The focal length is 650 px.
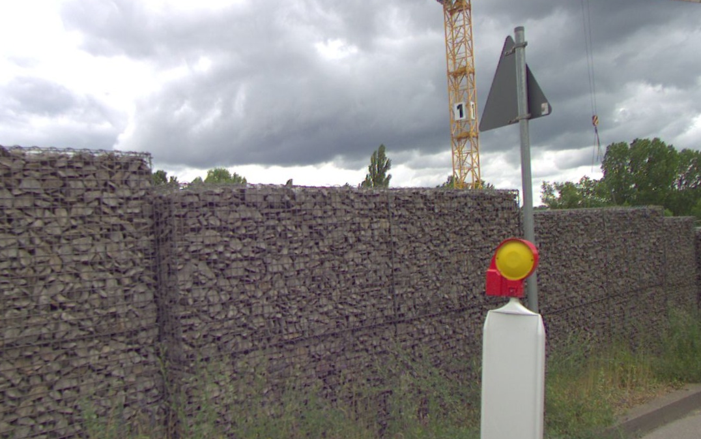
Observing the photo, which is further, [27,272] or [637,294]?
[637,294]

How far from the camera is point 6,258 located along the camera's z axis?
3.14 m

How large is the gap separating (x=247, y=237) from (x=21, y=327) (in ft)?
4.85

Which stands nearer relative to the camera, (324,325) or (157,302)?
(157,302)

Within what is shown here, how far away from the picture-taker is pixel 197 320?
147 inches

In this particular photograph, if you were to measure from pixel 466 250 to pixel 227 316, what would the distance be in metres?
2.69

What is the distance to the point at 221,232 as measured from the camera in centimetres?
391

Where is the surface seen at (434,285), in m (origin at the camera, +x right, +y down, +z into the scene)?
(0.69, 0.54, 5.56)

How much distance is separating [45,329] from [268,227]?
5.08 feet

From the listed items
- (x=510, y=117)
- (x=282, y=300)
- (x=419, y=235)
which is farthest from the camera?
(x=510, y=117)

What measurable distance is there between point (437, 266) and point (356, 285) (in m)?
1.05

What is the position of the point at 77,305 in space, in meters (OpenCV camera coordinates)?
(-1.50, 0.45, 3.38)

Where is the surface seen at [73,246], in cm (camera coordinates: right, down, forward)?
(-153, 14, 340)

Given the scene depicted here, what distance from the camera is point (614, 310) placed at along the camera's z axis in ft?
26.6

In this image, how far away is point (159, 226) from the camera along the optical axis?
382 centimetres

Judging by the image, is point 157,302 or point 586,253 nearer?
point 157,302

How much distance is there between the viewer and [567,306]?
7.23m

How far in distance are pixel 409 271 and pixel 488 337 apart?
1.10 metres

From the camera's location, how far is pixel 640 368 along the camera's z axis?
7523 millimetres

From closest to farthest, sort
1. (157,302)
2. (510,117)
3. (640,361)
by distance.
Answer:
(157,302), (510,117), (640,361)

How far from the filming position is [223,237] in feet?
13.0

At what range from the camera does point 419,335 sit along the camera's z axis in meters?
5.32

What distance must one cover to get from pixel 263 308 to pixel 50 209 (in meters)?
1.45
